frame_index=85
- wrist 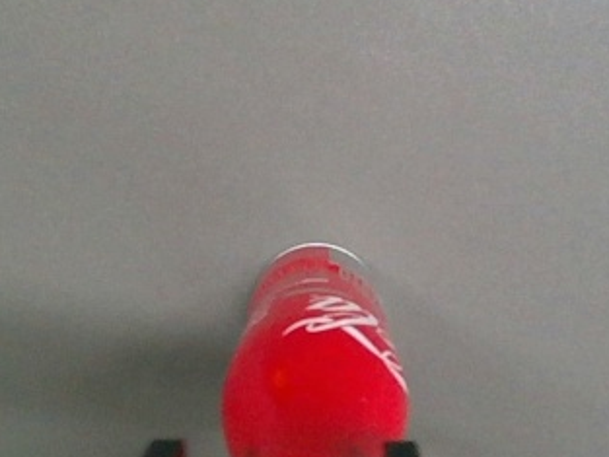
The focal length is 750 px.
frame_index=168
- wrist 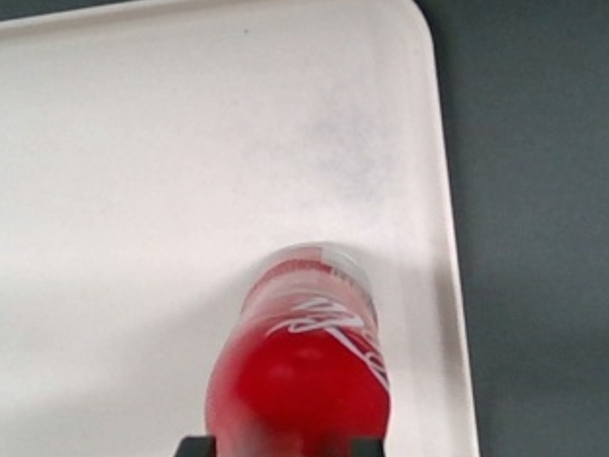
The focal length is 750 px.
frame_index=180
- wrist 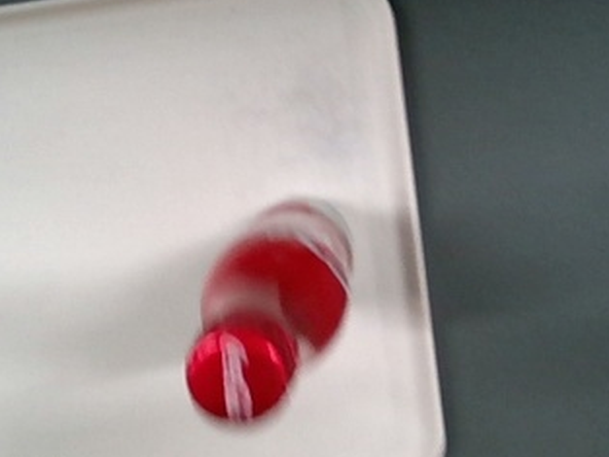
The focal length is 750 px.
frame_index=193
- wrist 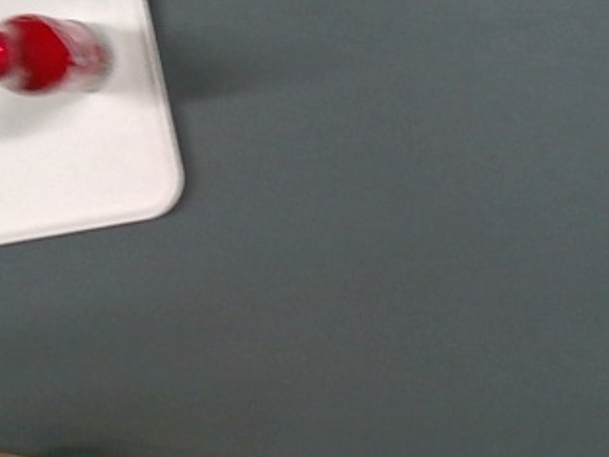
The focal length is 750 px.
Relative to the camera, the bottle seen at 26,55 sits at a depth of 42.9cm.
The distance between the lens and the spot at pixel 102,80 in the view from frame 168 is 31.2cm.
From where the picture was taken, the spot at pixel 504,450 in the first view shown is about 32.2cm away.
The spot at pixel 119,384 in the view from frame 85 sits 31.6cm from the camera.
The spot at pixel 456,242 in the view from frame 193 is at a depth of 60.8cm.
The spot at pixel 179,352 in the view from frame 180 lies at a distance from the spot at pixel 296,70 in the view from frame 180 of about 15.1cm.
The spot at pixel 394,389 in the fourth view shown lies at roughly 63.5cm from the camera.
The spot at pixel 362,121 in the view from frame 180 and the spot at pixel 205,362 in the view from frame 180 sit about 19.3cm from each other.
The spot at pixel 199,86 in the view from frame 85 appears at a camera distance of 29.5cm.
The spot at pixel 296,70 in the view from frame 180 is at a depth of 35.4cm.
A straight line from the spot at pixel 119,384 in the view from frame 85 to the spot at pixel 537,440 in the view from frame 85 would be 18.0cm long.
